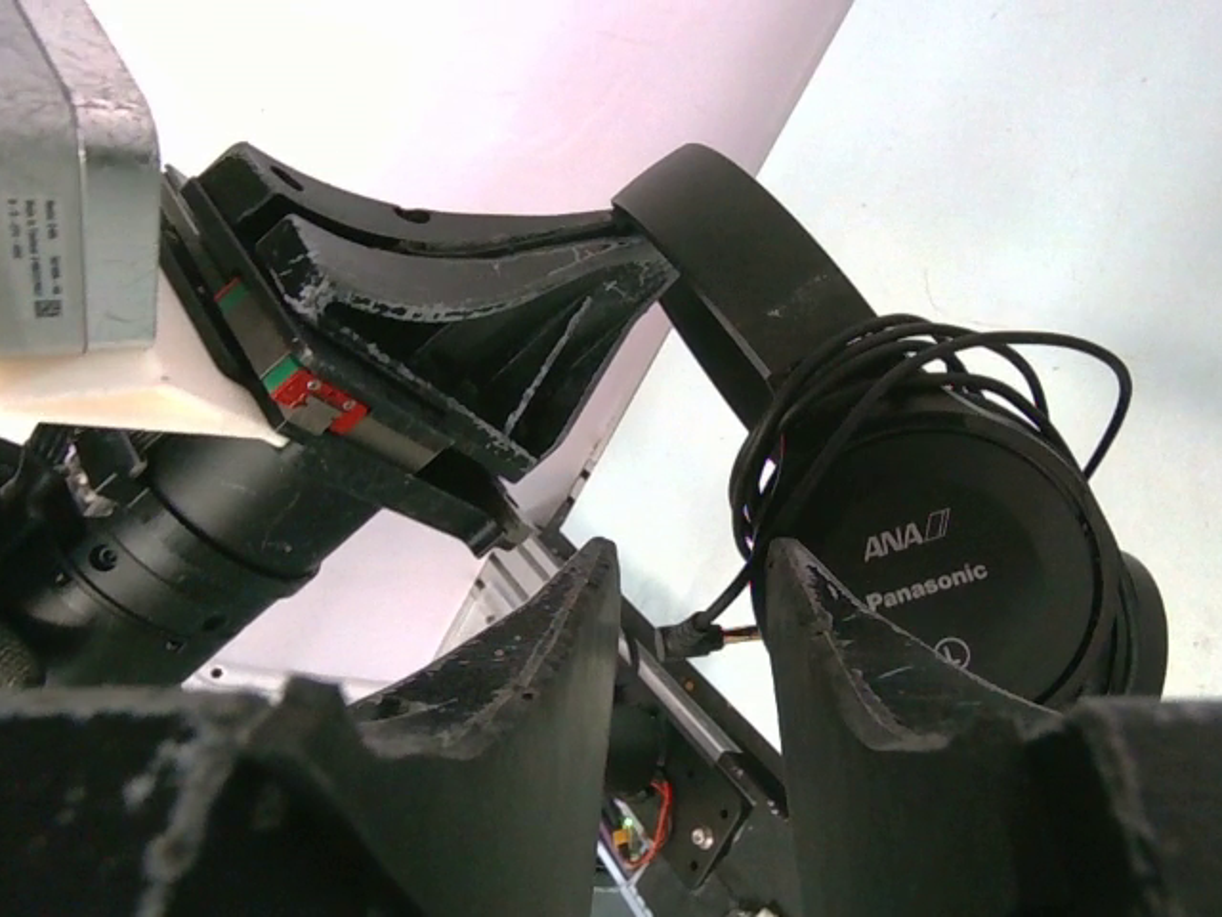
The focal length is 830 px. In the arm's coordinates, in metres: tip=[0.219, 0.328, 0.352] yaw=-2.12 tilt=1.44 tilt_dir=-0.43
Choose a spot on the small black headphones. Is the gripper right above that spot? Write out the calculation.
Small black headphones: pixel (904, 467)
Going straight down, the gripper lands at: (1220, 765)
Error right in the picture ≈ 0.033 m, ignoring height (the point only appears left of the landing spot because of the viewpoint)
Error up in the picture ≈ 0.015 m
Picture right, in the arm's axes = (cos(yaw), sin(yaw)) = (cos(-2.12), sin(-2.12)) = (-0.522, -0.853)
Picture up, in the arm's axes = (-sin(yaw), cos(yaw)) = (0.853, -0.522)
Move = error right × picture right + error up × picture up = 0.033 × (-0.522, -0.853) + 0.015 × (0.853, -0.522) = (-0.004, -0.036) m
New position = tip + move = (0.219, 0.328) + (-0.004, -0.036) = (0.215, 0.292) m
Length of the move = √((-0.004)² + (-0.036)²) = 0.036 m
Lined up (within 0.02 m)? 0.036 ≥ 0.02, so no
